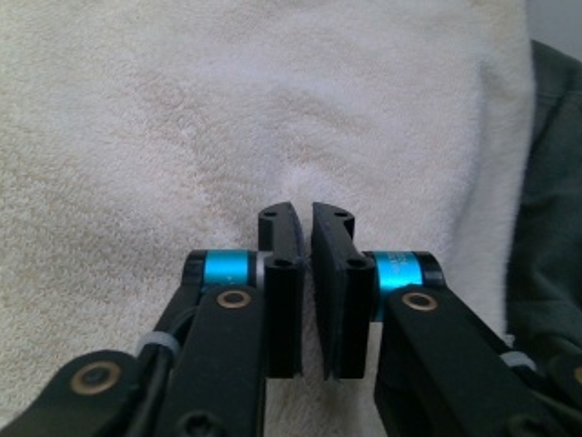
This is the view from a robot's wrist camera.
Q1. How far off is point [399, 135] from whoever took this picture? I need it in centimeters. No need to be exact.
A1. Point [399, 135] sits about 15 cm away.

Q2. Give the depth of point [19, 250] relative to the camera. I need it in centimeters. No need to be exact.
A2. Close to 12 cm.

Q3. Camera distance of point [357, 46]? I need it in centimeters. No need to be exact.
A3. The camera is 17 cm from point [357, 46].

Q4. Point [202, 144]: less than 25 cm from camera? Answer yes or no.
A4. Yes

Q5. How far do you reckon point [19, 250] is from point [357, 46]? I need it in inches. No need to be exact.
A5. Best guess: 6 in.

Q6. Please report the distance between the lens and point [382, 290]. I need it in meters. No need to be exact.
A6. Approximately 0.08 m.

